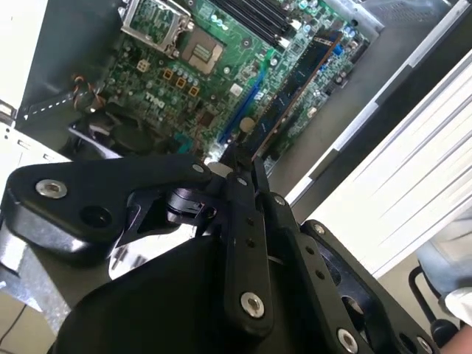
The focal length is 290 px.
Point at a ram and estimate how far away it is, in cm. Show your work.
Pixel: (295, 82)
Endpoints: (248, 150), (332, 30)
Apparent size = √((332 - 248)² + (150 - 30)²) = 146 px
Actual size ≈ 7.4 cm
Distance = focal length × actual size / apparent size = 290 × 7.4 / 146 = 14.7 cm
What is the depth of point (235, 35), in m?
0.337
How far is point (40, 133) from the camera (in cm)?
25.2
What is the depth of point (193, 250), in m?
0.081
